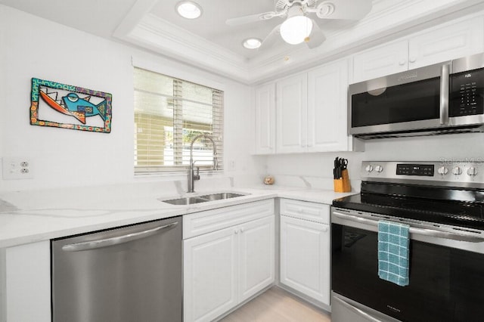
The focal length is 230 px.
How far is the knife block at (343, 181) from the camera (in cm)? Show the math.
Opposite edges: (344, 169), (344, 192)
Physical span: about 21.9 cm
Apparent span = 192 - 169 = 23 px
Distance = focal length * physical span / apparent span = 230 * 21.9 / 23 = 219.0 cm
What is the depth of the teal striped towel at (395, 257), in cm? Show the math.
Opposite edges: (393, 222), (393, 283)
Physical span: about 36.3 cm
Apparent span = 283 - 222 = 61 px
Distance = focal length * physical span / apparent span = 230 * 36.3 / 61 = 136.9 cm
